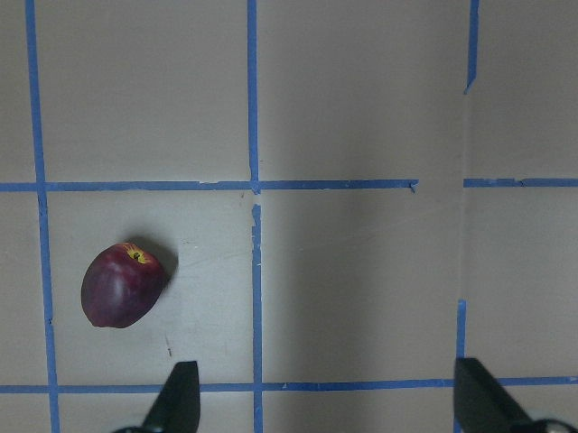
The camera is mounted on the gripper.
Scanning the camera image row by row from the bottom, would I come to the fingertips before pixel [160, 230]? Yes.
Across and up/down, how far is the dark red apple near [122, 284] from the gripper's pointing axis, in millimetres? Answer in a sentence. It's 182 millimetres to the left and 37 millimetres down in the gripper's frame.
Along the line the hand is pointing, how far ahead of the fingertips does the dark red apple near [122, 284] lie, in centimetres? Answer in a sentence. The approach depth from the fingertips to the dark red apple near [122, 284] is about 25.1 centimetres.
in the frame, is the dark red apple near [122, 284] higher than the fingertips Yes.
